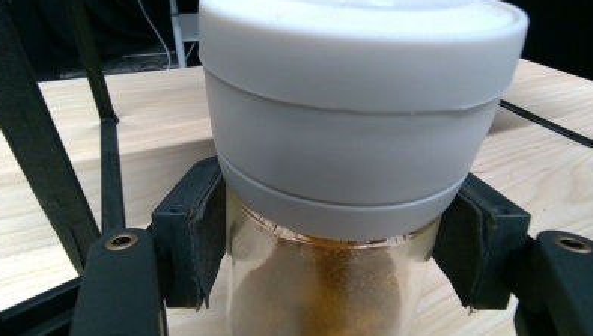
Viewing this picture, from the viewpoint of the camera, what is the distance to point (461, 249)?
0.267 ft

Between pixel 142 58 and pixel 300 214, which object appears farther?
pixel 142 58

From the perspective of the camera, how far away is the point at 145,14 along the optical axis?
1.881 metres

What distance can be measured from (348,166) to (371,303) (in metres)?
0.037

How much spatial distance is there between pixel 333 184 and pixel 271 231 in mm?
21

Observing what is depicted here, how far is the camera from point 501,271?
76mm

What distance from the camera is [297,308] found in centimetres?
7.9

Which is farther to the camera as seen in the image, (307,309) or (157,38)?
(157,38)

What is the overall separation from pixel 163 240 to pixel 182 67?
1.980 metres

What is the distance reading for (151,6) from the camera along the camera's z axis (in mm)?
1880

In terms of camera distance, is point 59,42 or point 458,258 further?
point 59,42

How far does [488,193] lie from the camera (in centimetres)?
8.1

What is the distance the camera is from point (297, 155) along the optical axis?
0.062 meters

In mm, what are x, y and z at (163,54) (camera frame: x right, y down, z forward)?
(-860, -729, 2091)

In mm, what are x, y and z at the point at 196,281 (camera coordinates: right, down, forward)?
(-23, 26, 76)

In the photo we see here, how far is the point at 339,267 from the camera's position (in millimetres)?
74

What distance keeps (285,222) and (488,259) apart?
4.7 centimetres

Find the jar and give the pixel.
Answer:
(361,133)
